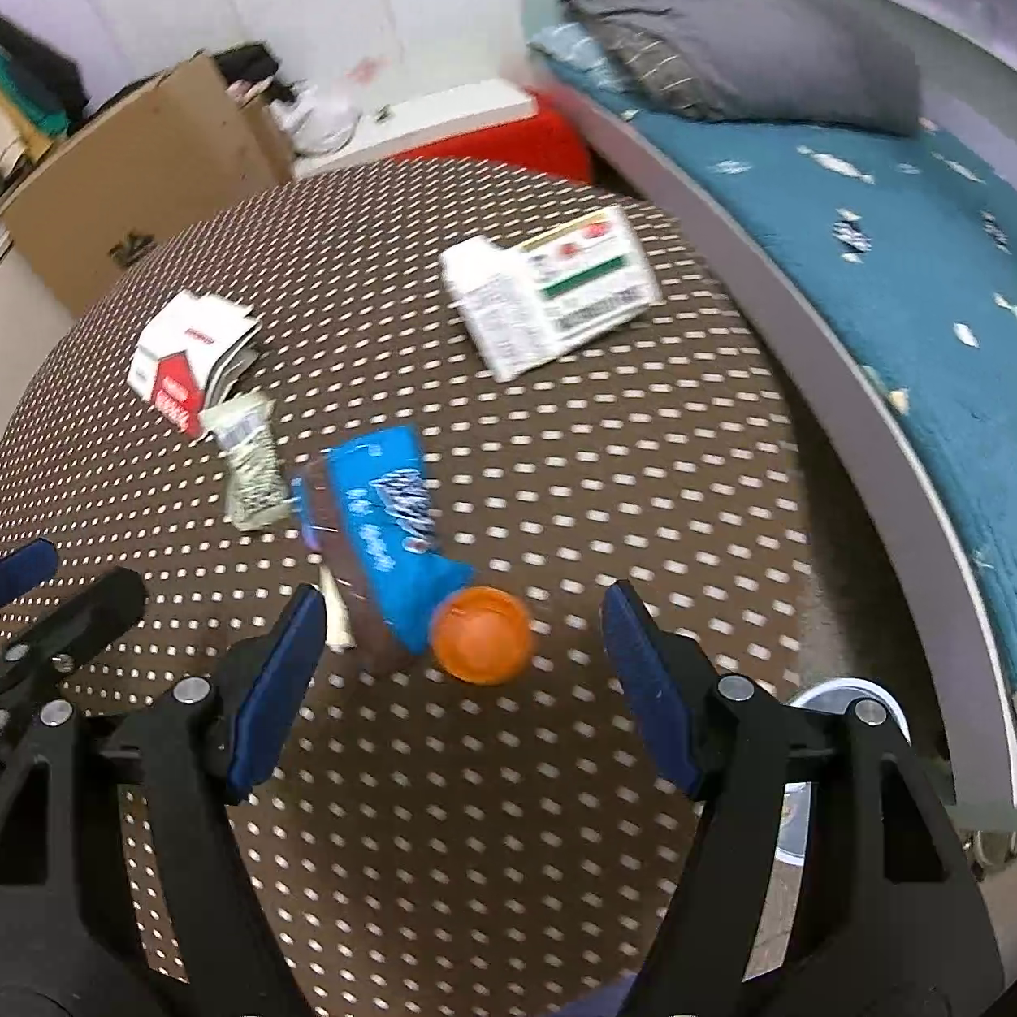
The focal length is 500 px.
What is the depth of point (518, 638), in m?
0.14
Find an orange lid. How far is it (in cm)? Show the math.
Location: (482, 641)
Edges: (430, 635), (532, 635)
Size in pixels = 532 - 430 = 102 px
Real size: about 3.1 cm
Depth = focal length * real size / size in pixels = 500 * 3.1 / 102 = 15.2 cm
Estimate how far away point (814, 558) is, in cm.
75.2
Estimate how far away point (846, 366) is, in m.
0.50
